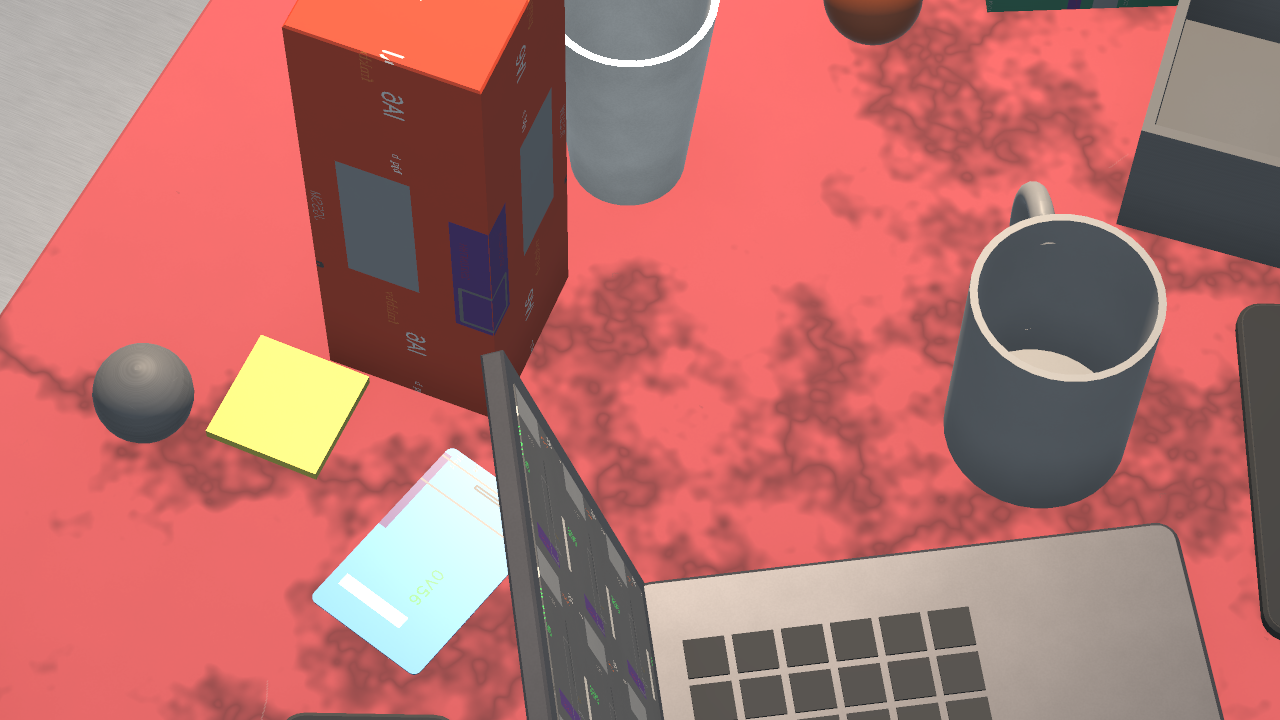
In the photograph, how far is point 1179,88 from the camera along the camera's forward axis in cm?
132.8

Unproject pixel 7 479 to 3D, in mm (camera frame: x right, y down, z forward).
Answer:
(-250, 47, 1229)

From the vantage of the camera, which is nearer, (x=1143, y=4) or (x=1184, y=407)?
(x=1184, y=407)

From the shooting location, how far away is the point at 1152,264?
1.167 meters

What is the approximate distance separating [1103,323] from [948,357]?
0.070 m

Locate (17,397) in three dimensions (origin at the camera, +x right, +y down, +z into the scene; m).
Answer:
(-0.250, 0.015, 1.248)

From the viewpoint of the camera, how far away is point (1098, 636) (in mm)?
1188

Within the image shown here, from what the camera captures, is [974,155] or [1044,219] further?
[974,155]

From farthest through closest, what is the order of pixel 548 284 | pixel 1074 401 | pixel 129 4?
pixel 129 4 > pixel 548 284 > pixel 1074 401

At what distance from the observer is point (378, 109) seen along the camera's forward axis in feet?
3.549

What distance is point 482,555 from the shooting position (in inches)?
47.79

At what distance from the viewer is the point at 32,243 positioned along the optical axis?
7.621ft

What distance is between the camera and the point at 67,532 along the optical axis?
121.8 cm

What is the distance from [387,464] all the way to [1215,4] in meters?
0.410

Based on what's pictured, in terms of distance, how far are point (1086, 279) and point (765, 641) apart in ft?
0.619

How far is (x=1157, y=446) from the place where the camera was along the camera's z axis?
124.3cm

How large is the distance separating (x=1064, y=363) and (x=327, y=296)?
0.979 ft
